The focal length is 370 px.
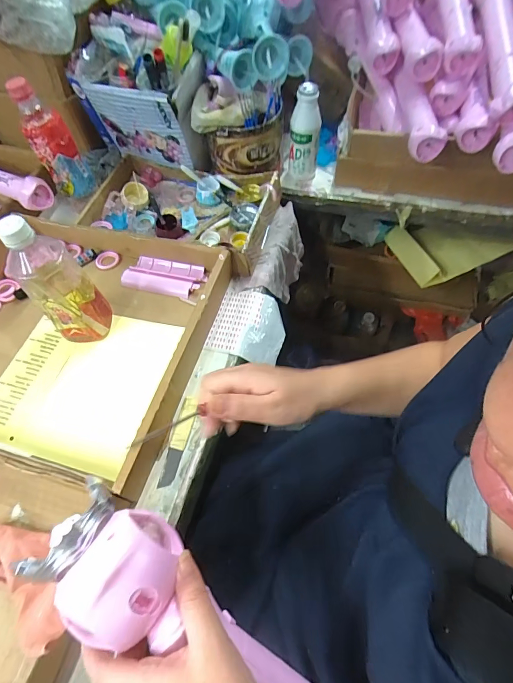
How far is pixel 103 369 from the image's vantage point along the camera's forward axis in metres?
0.502

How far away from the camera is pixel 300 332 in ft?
3.435

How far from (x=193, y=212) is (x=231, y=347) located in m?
0.281

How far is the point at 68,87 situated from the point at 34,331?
0.384m

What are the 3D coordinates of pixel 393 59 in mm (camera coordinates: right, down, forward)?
(221, -455, 589)

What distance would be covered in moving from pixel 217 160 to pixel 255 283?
252 mm

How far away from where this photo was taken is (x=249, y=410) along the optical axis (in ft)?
0.970

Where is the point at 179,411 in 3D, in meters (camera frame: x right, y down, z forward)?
(-0.097, 0.087, 0.458)

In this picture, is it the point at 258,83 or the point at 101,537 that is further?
the point at 258,83

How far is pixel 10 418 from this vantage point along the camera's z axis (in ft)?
1.509

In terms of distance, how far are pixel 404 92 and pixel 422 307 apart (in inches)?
19.41

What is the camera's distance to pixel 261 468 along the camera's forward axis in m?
0.507

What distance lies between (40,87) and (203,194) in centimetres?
29.2

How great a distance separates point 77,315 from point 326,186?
0.485 meters

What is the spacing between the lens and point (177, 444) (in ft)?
1.446

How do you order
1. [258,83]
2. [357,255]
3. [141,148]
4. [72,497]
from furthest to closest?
[357,255] > [141,148] > [258,83] > [72,497]

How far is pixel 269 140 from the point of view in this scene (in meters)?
0.615

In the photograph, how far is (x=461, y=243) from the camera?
850 millimetres

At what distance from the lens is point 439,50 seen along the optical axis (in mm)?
521

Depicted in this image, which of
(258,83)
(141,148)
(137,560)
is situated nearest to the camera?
(137,560)

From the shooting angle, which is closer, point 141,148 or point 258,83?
point 258,83

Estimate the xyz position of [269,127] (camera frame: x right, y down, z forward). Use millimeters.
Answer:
(21, -344, 588)

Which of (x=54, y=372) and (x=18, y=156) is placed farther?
(x=18, y=156)
